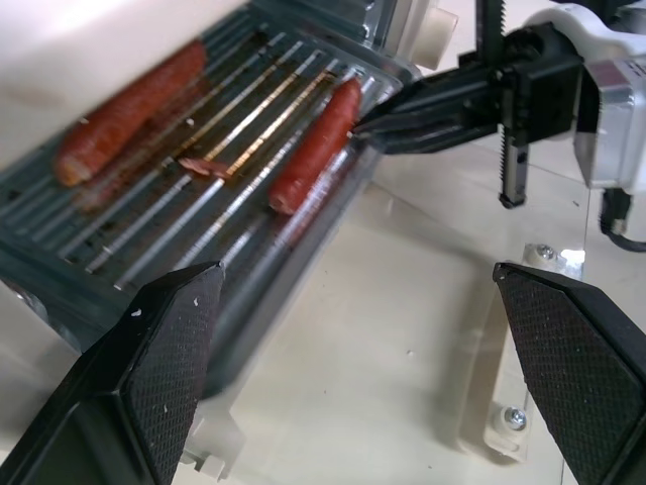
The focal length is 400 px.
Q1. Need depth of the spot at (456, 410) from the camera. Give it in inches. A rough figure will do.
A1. About 8 in.

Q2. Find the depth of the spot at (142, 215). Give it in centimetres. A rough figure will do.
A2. About 18 cm.

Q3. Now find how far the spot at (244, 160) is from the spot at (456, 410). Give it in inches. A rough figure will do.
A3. About 7 in.

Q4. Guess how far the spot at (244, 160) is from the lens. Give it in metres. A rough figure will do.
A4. About 0.20 m.

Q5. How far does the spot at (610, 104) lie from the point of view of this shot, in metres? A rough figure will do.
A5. About 0.14 m.

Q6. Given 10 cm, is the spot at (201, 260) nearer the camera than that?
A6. No.

